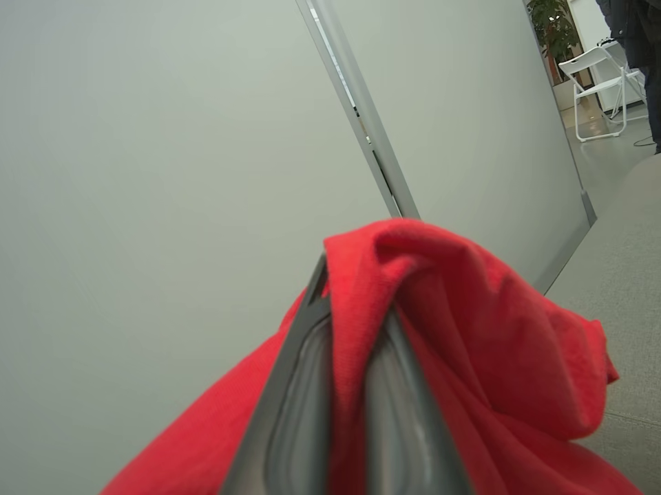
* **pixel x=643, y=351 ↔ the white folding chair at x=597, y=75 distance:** 401.6 cm
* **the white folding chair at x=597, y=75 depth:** 314.7 cm
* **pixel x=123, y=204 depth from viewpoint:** 45.0 cm
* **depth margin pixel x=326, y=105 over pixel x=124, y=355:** 21.0 cm
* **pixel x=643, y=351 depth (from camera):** 41.6 cm
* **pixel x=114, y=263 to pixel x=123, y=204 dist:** 8.1 cm
